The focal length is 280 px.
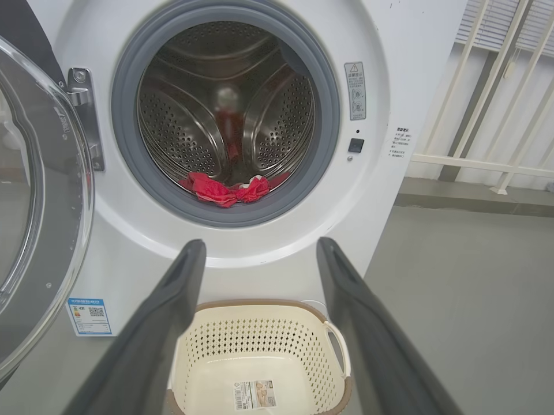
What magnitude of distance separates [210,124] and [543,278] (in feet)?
4.412

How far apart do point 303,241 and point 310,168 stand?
14.5 centimetres

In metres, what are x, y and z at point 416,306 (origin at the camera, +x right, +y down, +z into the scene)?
(0.423, 0.301, 0.850)

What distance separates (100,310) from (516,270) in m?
1.419

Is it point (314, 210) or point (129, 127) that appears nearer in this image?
point (129, 127)

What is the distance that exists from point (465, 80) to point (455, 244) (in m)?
0.874

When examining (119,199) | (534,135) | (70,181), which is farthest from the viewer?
(534,135)

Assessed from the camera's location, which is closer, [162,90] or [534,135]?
[162,90]

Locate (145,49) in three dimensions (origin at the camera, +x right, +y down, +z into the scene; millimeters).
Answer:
(-171, -207, 362)

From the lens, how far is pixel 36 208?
285 mm

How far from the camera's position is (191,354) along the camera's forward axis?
545 mm

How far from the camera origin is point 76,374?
50.6 centimetres

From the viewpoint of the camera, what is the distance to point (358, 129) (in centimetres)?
46.5

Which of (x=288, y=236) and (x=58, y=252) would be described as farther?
(x=288, y=236)

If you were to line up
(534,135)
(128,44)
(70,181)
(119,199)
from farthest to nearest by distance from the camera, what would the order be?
(534,135) > (119,199) > (128,44) > (70,181)

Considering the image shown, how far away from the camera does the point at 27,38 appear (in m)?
0.262

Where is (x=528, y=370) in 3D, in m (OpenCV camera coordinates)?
(0.638, 0.414, 0.692)

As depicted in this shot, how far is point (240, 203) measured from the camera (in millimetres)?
557

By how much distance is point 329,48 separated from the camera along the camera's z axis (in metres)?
0.403

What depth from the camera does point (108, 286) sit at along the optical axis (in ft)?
1.656

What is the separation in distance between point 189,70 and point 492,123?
162.7 cm

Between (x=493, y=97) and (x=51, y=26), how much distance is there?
1.838 m

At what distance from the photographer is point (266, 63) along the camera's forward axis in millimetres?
696
